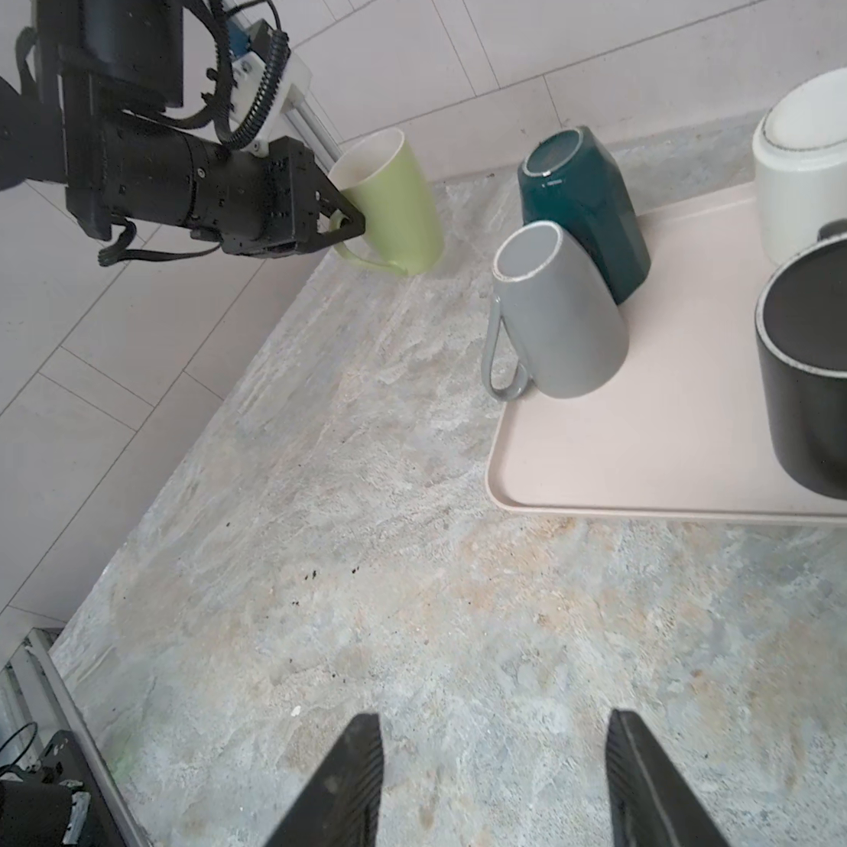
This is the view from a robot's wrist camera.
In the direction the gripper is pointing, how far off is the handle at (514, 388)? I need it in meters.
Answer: 0.337m.
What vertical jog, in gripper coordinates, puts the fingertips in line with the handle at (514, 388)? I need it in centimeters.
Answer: Down by 6.7cm.
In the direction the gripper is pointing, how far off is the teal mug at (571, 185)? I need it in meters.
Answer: 0.340m.
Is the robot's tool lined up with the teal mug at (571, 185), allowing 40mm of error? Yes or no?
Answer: No.
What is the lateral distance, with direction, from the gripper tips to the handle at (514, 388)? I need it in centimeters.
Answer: Right by 1.3cm.
